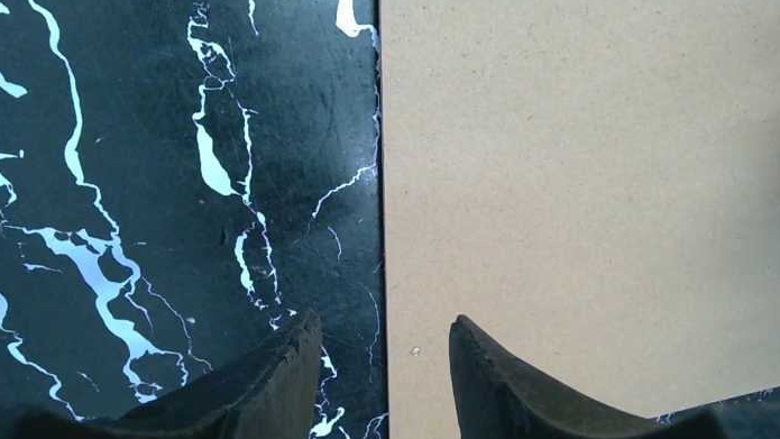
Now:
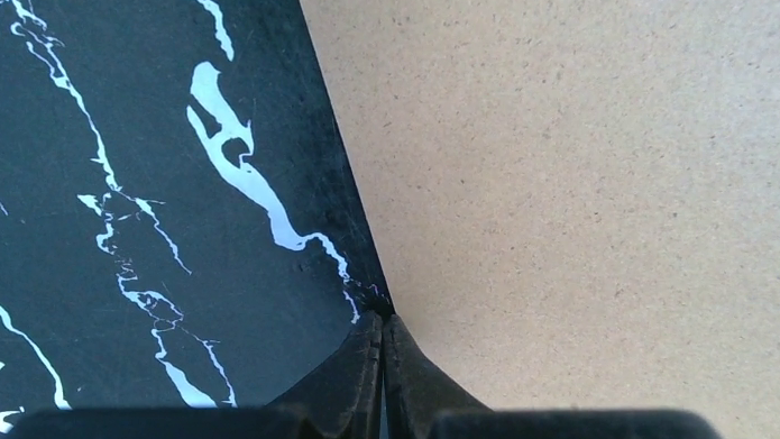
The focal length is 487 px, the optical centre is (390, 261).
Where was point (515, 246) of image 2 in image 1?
[504, 71]
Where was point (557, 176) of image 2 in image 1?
[539, 22]
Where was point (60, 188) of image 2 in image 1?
out of view
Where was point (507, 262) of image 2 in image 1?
[498, 81]
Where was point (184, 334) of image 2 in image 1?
[230, 95]
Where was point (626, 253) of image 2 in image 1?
[569, 96]
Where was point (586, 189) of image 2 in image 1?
[553, 38]
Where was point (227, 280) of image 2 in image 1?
[287, 48]
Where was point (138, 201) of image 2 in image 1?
out of view
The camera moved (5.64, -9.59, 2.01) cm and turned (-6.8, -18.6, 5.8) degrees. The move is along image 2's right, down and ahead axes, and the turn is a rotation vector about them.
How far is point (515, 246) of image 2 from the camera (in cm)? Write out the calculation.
Same point in image 1: (504, 71)
Lens distortion: small
Corrected for the turn = (504, 71) rotated by (6.8, 18.6, -5.8) degrees = (677, -55)
Parallax in y = -55 - 246 = -301 px
Pixels from centre = -55 - 261 = -316 px
Depth = (focal length * move down - pixels from centre * move ahead) / parallax = (487 * (-9.59) - (-316) * 2.01) / (-301) = (-4670.33 - (-635.16)) / (-301) = -4035.17 / (-301) = 13.4 cm
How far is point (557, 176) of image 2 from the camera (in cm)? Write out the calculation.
Same point in image 1: (539, 22)
Lens distortion: small
Corrected for the turn = (539, 22) rotated by (6.8, 18.6, -5.8) degrees = (723, -133)
Parallax in y = -133 - 176 = -309 px
Pixels from centre = -133 - 261 = -394 px
Depth = (focal length * move down - pixels from centre * move ahead) / parallax = (487 * (-9.59) - (-394) * 2.01) / (-309) = (-4670.33 - (-791.94)) / (-309) = -3878.39 / (-309) = 12.6 cm
